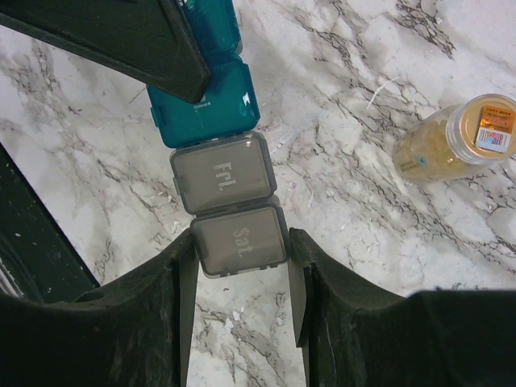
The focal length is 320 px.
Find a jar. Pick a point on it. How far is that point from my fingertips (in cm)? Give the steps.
Where the fingertips would meet: pixel (244, 234), depth ~ 14.9 cm
Jar: pixel (466, 137), depth ~ 18.1 cm
Forward = object depth - fingertip depth = 18.1 - 14.9 = 3.2 cm
Right of the fingertips ~ 12.6 cm
Down from the fingertips ~ -5.1 cm
Total distance = sqrt(forward**2 + right**2 + down**2) = sqrt(3.2**2 + 12.6**2 + (-5.1)**2) = 14.0 cm
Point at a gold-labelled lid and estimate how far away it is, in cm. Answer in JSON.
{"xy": [472, 113], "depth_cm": 18.2}
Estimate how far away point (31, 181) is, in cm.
29.6
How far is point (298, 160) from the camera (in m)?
0.28
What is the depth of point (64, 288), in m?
0.29
